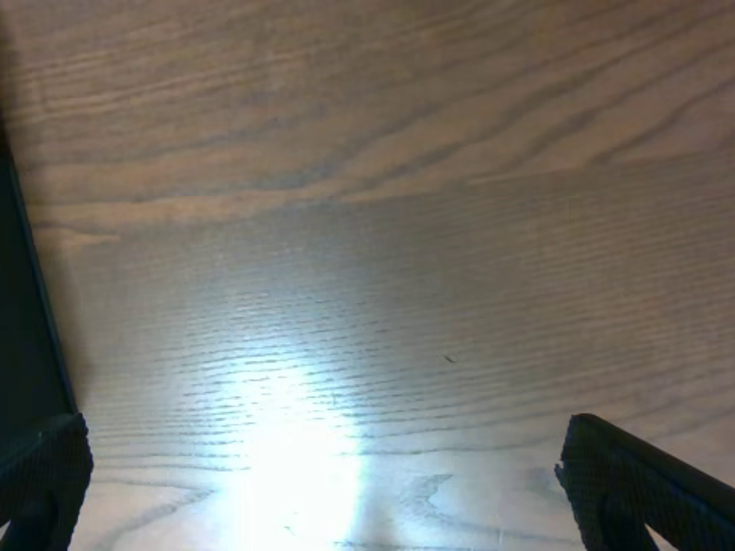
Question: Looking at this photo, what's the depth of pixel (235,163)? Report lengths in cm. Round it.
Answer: ~29 centimeters

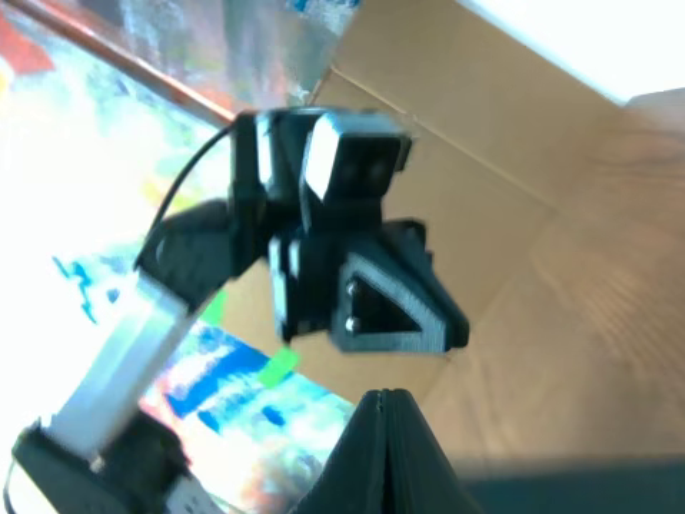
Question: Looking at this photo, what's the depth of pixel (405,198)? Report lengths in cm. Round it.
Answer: ~90 centimeters

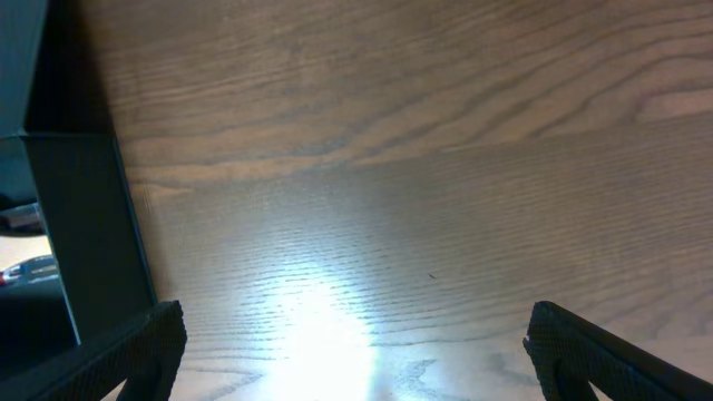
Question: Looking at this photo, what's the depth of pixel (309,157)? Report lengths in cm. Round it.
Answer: ~30 centimeters

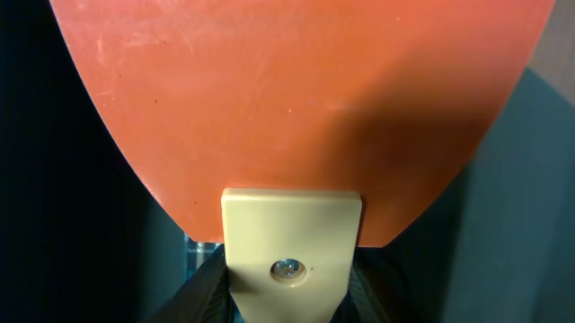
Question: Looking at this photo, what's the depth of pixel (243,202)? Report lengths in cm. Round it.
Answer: ~7 centimeters

